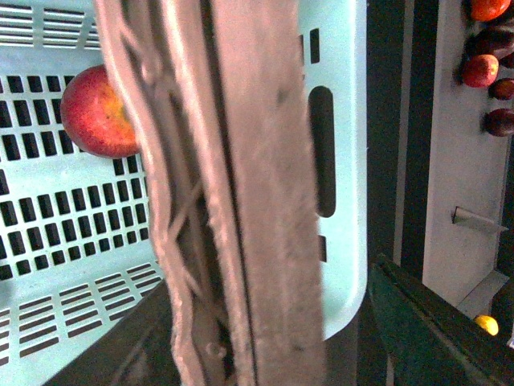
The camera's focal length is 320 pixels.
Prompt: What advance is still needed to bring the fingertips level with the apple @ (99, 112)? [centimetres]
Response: 17 cm

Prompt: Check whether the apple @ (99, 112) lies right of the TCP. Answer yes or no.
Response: no

